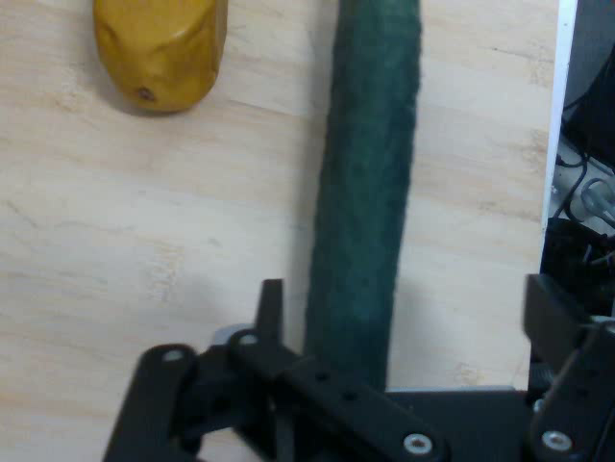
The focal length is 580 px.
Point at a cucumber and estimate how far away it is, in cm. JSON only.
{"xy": [370, 192], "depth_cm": 22.8}
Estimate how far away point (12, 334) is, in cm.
22.7
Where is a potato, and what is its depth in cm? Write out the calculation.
Location: (160, 47)
Endpoints: (99, 56), (221, 56)
Span in the image = 221 - 99 = 122 px
True span ≈ 4.9 cm
Depth = focal length * true span / span in the image = 580 * 4.9 / 122 = 23.3 cm
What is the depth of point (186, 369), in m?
0.13
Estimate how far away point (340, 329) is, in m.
0.22
